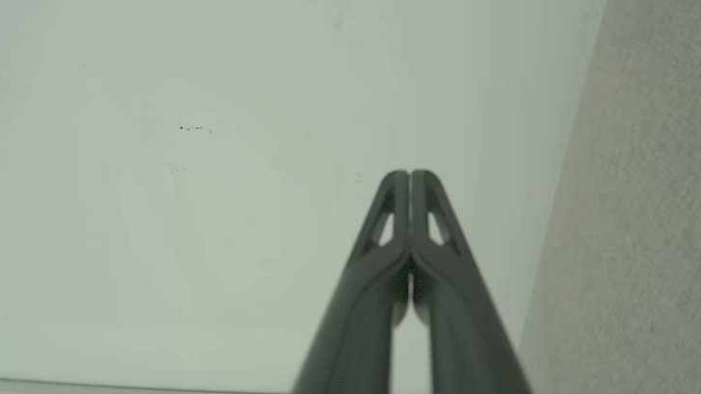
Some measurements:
(1) If I'm looking through this camera, how far away is the point at (174, 220)?
[A] 257.2 cm
[B] 86.5 cm
[C] 124.4 cm
[D] 178.9 cm
Solution: [B]
(2) Seen from the camera, which is farther off, the point at (532, 77) or the point at (109, 209)?
[A] the point at (109, 209)
[B] the point at (532, 77)
Solution: [A]
(3) What's the distance between the point at (19, 7) and the point at (476, 62)?
[A] 28.2 cm
[B] 61.9 cm
Solution: [B]
